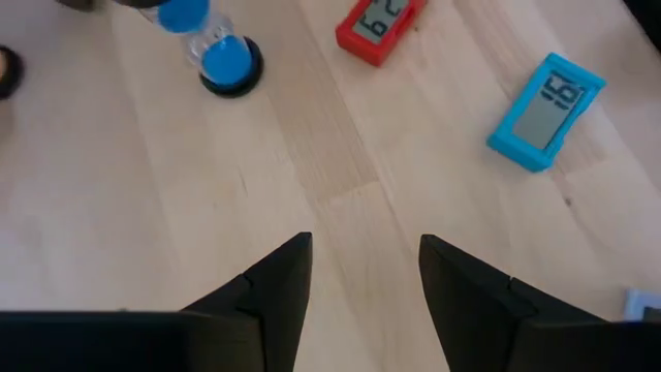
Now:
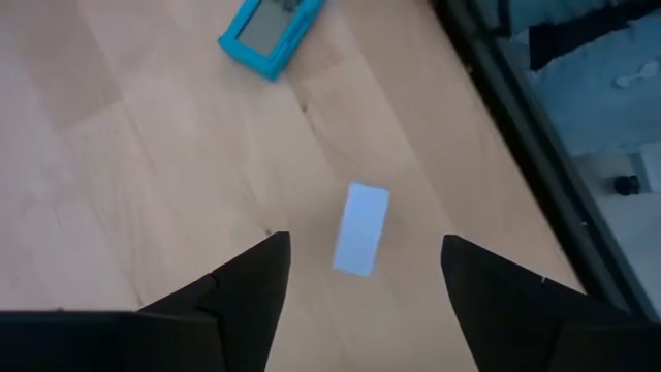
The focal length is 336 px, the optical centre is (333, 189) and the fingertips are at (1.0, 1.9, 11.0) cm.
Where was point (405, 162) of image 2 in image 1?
out of view
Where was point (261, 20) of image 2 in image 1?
[534, 115]
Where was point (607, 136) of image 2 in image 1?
out of view
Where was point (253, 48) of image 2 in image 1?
[528, 141]
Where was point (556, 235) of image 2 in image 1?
out of view
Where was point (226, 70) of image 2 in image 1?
[485, 159]
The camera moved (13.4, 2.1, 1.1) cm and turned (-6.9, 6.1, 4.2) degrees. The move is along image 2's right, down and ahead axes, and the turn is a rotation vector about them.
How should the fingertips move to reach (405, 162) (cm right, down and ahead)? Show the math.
Match in image 1: out of view, so can't triangulate
Depth by eye ≈ 19.3 cm
Right of the camera = (x − centre x) × depth ÷ focal length = (405 − 333) × 19.3 ÷ 336 = 4.1 cm
Down from the camera = (y − centre y) × depth ÷ focal length = (162 − 189) × 19.3 ÷ 336 = -1.6 cm
Offset = (right, down, depth) − fingertips = (4.1, -1.6, 19.3) − (1.0, 1.9, 11.0) = (3.1, -3.5, 8.3) cm
Between the fingers? no
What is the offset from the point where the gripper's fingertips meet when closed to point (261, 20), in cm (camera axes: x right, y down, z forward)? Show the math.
Match in image 1: (534, 115)
Lens distortion: small
With the camera's turn undone = (534, 115) rotated by (6.9, -6.1, -4.2) degrees = (487, 63)
Shift in x = 487 − 261 = 226 px
Pixels from centre = 487 − 333 = 154 px
Depth = (focal length × move right − pixels from centre × move ahead) ÷ shift = (336 × 13.4 − 154 × 1.1) ÷ 226 = (4502.4 − 169.4) ÷ 226 = 4333 ÷ 226 = 19.2 cm
Right of the camera = (x − centre x) × depth ÷ focal length = (261 − 333) × 19.2 ÷ 336 = -4.1 cm
Down from the camera = (y − centre y) × depth ÷ focal length = (20 − 189) × 19.2 ÷ 336 = -9.7 cm
Offset = (right, down, depth) − fingertips = (-4.1, -9.7, 19.2) − (1.0, 1.9, 11.0) = (-5.1, -11.6, 8.2) cm
Between the fingers? no
